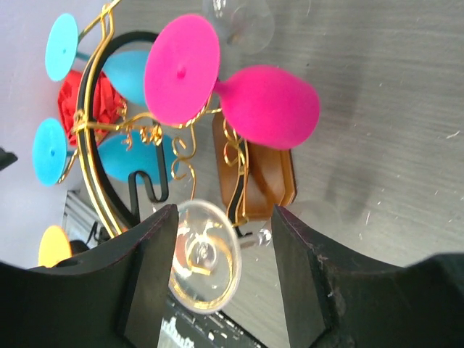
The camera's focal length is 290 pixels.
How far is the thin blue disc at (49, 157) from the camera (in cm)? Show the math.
True size ≈ 7.5 cm
Endpoints: (49, 118), (49, 185)
Size in pixels = 185 − 118 = 67 px
Depth = focal length × true size ÷ size in pixels = 290 × 7.5 ÷ 67 = 32.5 cm
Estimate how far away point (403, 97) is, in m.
0.349
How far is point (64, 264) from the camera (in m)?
0.072
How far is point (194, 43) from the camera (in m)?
0.192
